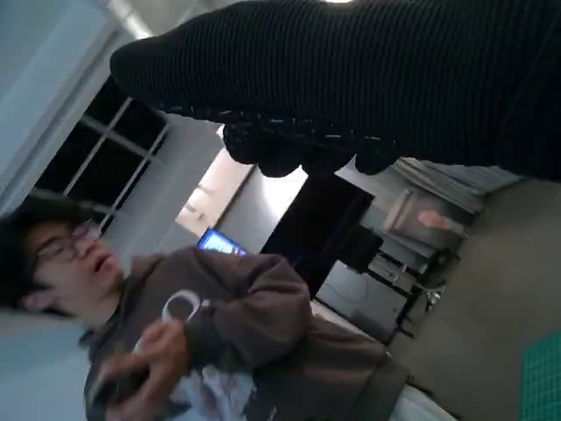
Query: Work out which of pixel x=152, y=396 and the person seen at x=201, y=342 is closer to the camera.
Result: pixel x=152, y=396
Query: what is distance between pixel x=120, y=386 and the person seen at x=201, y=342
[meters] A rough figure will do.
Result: 0.12 meters
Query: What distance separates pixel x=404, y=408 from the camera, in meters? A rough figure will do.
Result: 0.58 meters
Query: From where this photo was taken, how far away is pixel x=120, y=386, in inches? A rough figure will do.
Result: 17 inches
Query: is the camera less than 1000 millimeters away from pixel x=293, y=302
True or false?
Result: true
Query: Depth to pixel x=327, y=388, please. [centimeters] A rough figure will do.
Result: 58 centimeters
